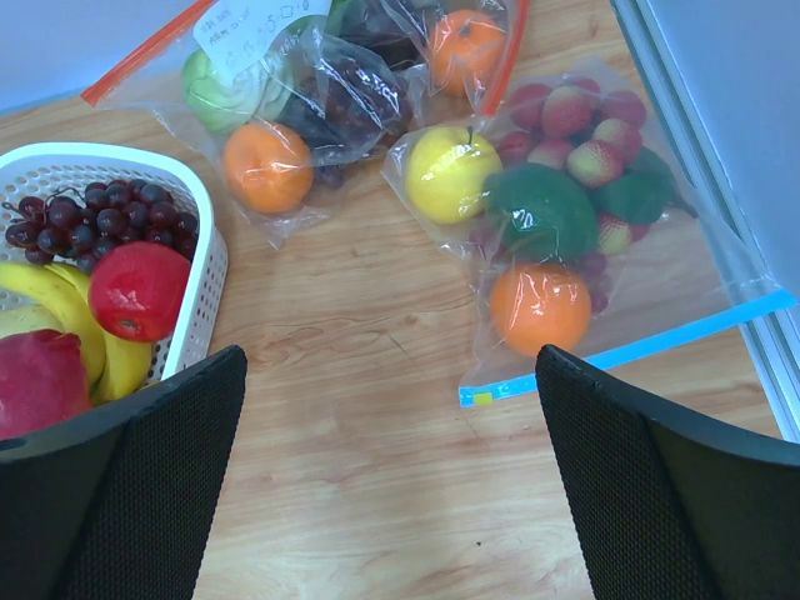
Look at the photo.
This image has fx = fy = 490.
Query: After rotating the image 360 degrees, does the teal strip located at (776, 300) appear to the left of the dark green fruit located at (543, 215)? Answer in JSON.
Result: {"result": "no"}
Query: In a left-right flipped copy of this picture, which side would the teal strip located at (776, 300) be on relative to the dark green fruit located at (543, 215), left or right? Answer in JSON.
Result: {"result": "left"}
